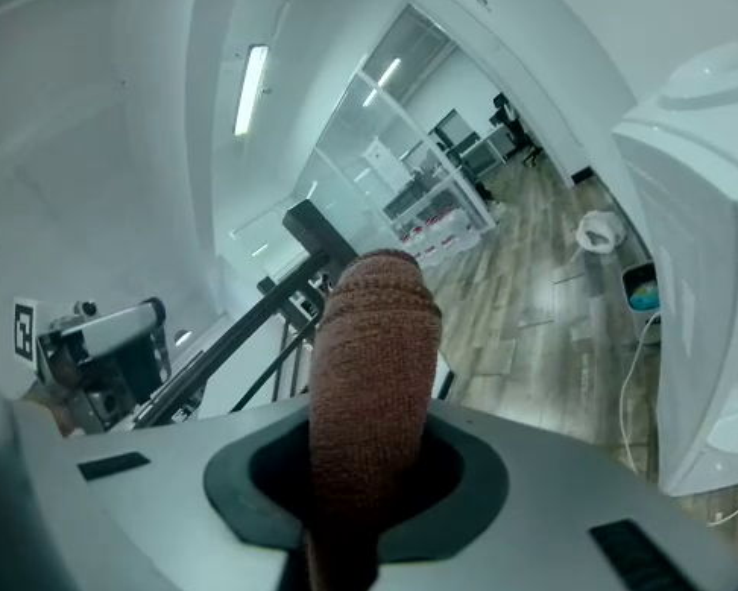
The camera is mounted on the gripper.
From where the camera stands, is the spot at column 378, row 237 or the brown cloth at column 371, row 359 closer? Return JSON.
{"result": "brown cloth at column 371, row 359"}
